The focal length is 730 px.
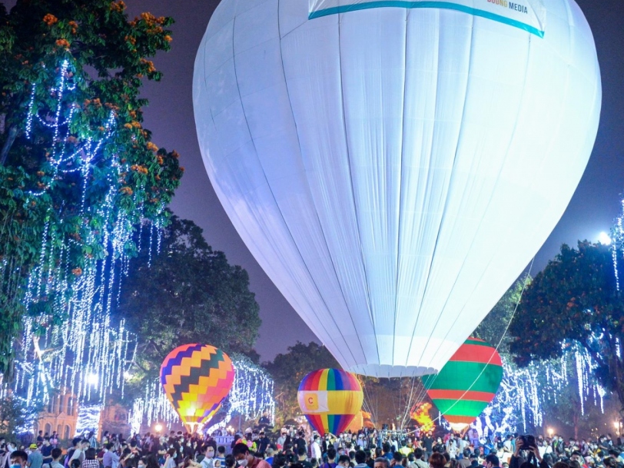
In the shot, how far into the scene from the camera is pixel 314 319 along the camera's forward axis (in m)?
22.0

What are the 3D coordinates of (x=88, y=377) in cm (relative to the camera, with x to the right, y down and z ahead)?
(-1424, 917, 4688)

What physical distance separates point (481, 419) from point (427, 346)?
51197 millimetres

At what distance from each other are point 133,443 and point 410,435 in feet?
64.5

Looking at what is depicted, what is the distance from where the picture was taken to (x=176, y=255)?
49.6 metres

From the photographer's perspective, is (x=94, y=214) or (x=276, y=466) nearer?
(x=276, y=466)

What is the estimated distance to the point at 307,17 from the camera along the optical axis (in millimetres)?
19853

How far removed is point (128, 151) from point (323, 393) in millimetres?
20847

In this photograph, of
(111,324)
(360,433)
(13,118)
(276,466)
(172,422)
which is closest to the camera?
(276,466)

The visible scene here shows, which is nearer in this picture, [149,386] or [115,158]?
[115,158]

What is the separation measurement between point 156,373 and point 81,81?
3308 cm

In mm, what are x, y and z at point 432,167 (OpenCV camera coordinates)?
(3214, -1766, 19267)

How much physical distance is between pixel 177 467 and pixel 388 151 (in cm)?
949

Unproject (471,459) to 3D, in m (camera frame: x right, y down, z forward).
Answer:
(4.21, 5.94, 19.13)

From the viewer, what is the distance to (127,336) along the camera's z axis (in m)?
48.7

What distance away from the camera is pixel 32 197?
18.6m

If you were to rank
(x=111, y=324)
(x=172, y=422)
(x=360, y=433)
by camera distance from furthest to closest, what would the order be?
(x=172, y=422) > (x=111, y=324) > (x=360, y=433)

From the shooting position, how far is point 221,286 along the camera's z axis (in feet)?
164

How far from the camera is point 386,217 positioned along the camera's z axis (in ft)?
63.4

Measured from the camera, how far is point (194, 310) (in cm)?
4845

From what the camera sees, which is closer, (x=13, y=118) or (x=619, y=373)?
(x=13, y=118)

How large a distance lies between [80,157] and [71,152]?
32 centimetres

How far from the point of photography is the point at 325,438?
30.4 meters
